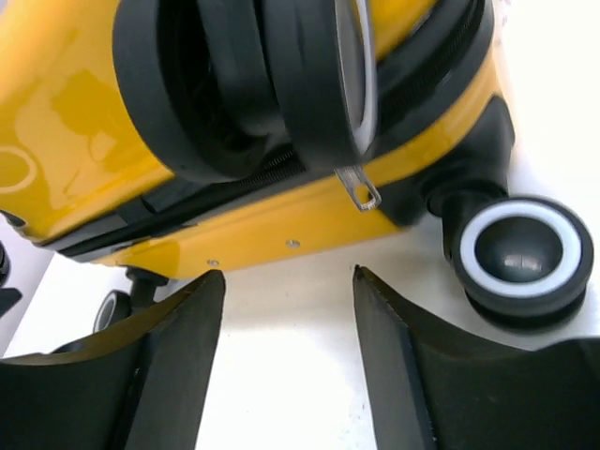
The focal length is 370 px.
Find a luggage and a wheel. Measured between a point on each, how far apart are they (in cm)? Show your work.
Luggage: at (180, 135), depth ≈ 10.1 cm
Wheel: at (523, 252), depth ≈ 17.1 cm
Difference in the image plane ≈ 14.1 cm
Depth difference = 17.1 − 10.1 = 7.0 cm
Distance = √(difference in the image plane² + depth difference²) = √(14.1² + 7.0²) = 15.7 cm
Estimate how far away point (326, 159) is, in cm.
10.9
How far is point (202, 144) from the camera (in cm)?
10.6
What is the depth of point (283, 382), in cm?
26.1
